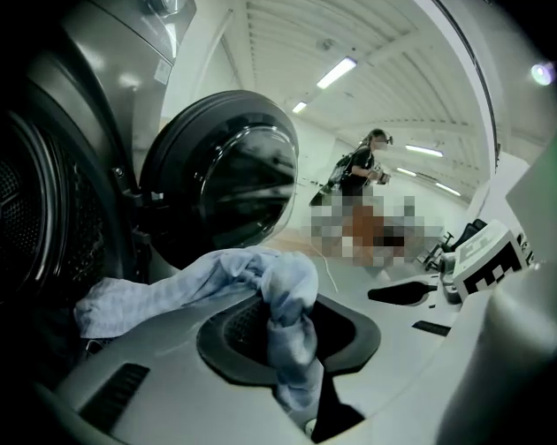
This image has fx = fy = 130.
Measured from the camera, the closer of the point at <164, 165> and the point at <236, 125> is the point at <164, 165>.
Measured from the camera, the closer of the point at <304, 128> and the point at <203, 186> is the point at <203, 186>.
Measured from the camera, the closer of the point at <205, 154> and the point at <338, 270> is the point at <205, 154>.
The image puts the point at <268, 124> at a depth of 0.23m.
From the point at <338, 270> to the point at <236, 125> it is 0.95m.
